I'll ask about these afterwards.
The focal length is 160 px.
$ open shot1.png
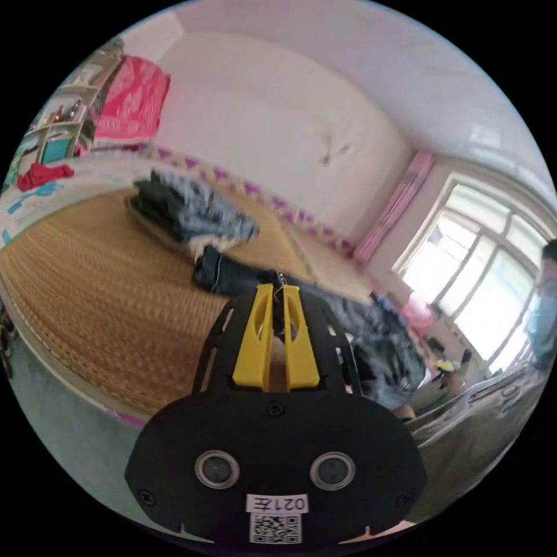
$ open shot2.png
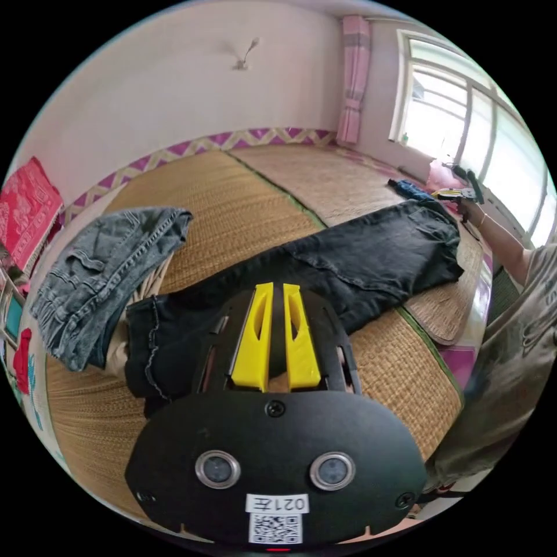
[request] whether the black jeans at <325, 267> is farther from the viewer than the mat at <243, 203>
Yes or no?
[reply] no
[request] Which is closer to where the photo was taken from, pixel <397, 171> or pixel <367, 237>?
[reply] pixel <367, 237>
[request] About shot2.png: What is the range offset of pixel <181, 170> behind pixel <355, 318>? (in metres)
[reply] 0.853 m
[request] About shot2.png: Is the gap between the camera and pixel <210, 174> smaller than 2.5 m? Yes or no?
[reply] yes
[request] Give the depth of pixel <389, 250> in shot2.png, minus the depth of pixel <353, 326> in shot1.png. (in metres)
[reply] -0.328 m
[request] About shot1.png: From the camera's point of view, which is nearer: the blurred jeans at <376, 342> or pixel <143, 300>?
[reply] pixel <143, 300>
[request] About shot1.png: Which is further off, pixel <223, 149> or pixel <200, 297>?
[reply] pixel <223, 149>
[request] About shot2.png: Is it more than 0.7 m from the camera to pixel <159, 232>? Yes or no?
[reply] no
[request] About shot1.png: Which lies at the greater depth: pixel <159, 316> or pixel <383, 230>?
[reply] pixel <383, 230>
